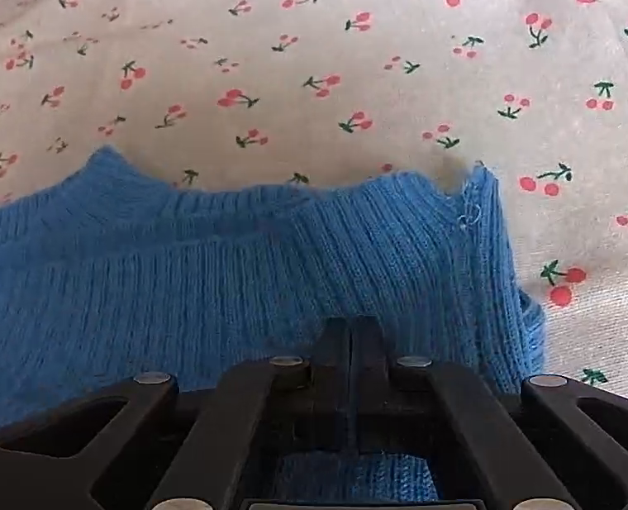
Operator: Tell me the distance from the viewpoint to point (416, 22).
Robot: I'd estimate 256mm.
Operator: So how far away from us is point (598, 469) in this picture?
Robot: Depth: 64mm.
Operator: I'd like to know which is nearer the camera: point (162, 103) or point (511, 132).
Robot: Point (511, 132), I think.
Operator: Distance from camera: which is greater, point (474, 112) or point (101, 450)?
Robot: Point (474, 112) lies farther out.
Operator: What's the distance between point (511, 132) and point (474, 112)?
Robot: Somewhere around 18mm.
